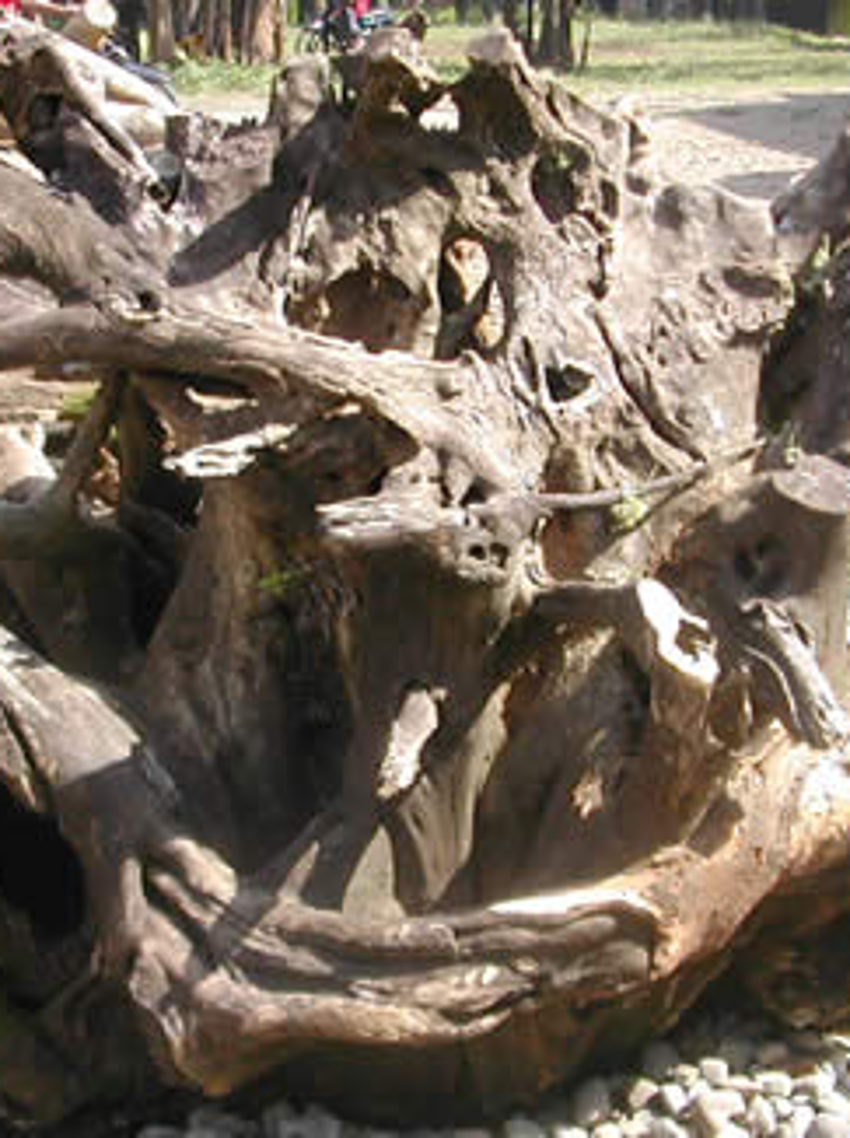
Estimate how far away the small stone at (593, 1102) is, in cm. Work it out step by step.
Edge pixels: (591, 1080), (590, 1126)
True size ≈ 7.6 cm
Size in pixels = sqrt((591 - 590)^2 + (1126 - 1080)^2) = 46 px
Focal length ≈ 1690 px
Depth = focal length * true size / size in pixels = 1690 * 7.6 / 46 = 279.2 cm
